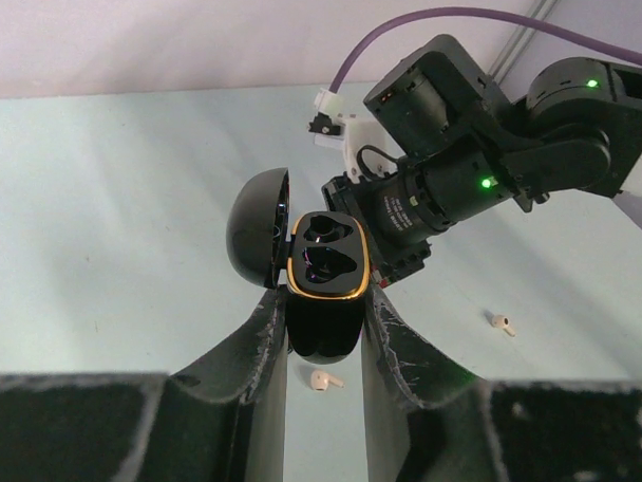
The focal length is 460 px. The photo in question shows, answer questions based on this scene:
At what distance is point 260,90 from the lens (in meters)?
0.64

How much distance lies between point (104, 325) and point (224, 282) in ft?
0.35

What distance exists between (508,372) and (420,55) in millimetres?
340

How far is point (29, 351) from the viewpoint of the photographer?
0.34m

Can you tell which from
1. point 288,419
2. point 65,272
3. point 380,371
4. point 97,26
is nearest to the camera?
point 288,419

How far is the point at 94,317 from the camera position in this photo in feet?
1.22

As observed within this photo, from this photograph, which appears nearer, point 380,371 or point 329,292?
point 380,371

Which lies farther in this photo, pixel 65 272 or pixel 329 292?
pixel 65 272

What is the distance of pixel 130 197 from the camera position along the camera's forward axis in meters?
0.46

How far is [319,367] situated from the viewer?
0.08m

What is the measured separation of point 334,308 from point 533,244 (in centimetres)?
57.6

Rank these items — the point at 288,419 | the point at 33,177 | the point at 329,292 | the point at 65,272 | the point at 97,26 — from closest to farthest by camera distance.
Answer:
the point at 288,419 → the point at 329,292 → the point at 65,272 → the point at 33,177 → the point at 97,26

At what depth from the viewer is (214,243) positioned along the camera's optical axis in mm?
453

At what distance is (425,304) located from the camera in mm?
487

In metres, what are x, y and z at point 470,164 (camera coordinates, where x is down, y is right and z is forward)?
(-0.052, 0.101, 0.303)

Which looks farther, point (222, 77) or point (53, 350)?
point (222, 77)

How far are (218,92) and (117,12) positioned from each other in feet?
0.50

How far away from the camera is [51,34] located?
0.47 metres

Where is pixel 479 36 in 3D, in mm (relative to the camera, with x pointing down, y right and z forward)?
(-380, 296, 829)

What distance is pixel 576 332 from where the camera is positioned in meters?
0.54

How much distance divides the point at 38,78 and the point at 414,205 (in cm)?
43.6

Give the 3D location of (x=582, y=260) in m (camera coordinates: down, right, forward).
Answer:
(0.028, 0.372, 0.632)

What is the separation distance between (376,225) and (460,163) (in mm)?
83
